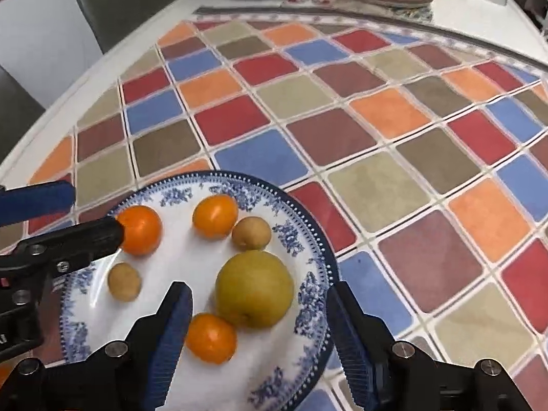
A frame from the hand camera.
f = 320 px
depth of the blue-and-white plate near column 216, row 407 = 16.7cm.
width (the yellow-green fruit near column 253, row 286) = 4.7cm.
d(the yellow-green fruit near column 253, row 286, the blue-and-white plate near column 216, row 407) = 8.4cm.
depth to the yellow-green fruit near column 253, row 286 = 17.3cm.
